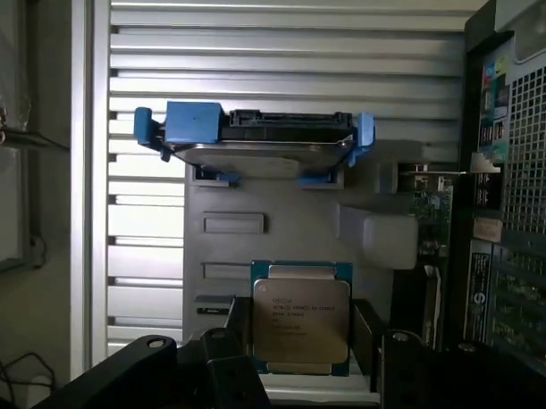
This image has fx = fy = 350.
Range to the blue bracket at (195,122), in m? 0.171 meters
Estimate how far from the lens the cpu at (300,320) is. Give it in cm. 13.8 centimeters
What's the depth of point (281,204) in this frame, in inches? 12.7 inches
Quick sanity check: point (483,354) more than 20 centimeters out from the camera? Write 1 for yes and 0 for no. 0
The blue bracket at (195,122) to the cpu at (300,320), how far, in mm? 103 millimeters
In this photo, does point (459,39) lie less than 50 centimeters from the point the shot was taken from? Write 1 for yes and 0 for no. 1
